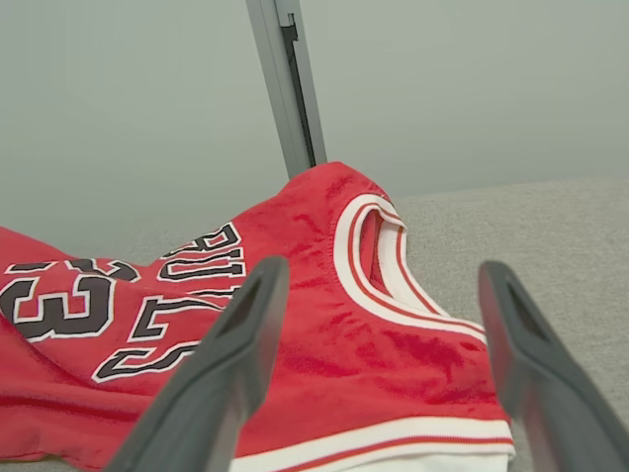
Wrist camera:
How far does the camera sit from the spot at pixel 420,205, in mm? 430
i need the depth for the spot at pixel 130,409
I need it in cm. 24
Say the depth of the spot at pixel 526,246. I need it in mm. 334
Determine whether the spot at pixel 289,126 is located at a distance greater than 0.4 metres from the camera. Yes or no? Yes.
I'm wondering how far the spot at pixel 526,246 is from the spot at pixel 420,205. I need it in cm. 12
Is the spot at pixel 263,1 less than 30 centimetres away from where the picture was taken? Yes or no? No.
